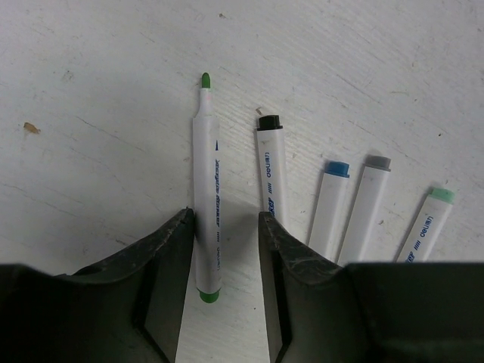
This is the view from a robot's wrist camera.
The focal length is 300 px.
### Need depth of the white pen located at <206, 124> from the camera. I need it in millimeters.
137 mm.

### Do you know how wide the white pen located at <206, 124> is in millimeters?
Somewhere near 12 mm.

### Tell me the actual length of the white pen located at <206, 124>. I need it in millimeters.
It's 116 mm long.

